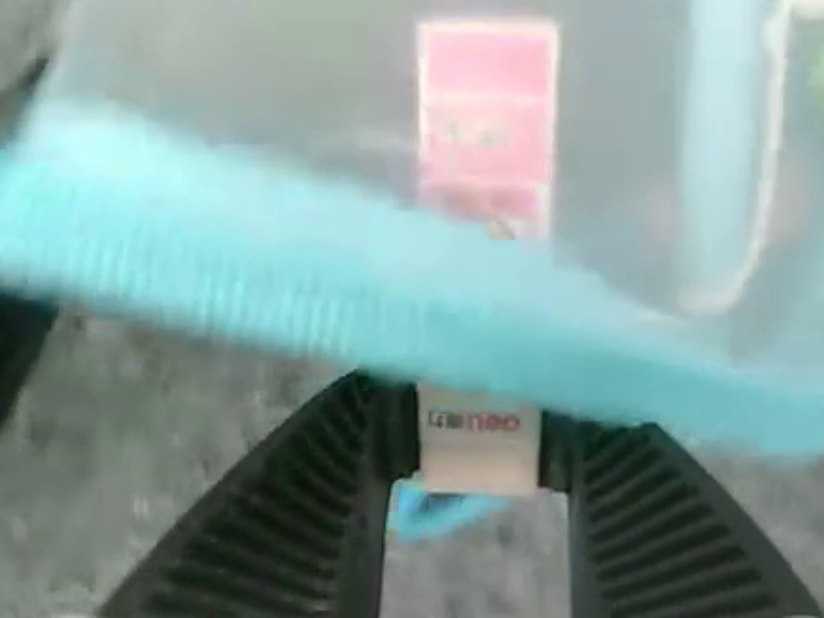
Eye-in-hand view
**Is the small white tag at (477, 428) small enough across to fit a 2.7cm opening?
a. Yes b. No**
a

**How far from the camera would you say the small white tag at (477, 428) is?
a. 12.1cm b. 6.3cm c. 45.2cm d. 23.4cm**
a

